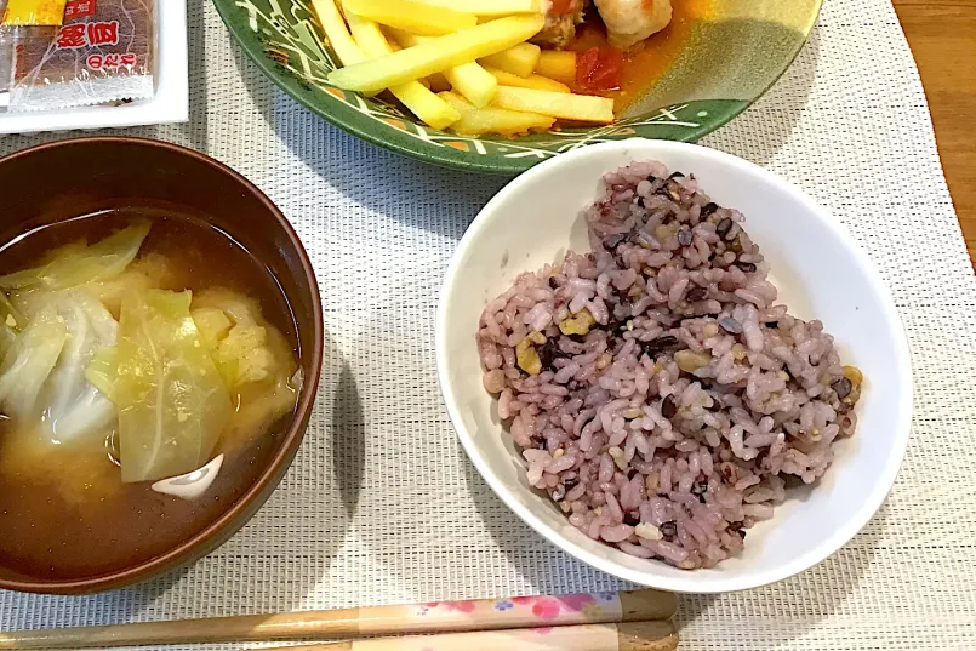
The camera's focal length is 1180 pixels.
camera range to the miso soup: 290 millimetres
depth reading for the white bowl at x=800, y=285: 308 millimetres
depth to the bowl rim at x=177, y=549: 258 millimetres
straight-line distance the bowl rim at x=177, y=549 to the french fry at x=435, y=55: 167 millimetres
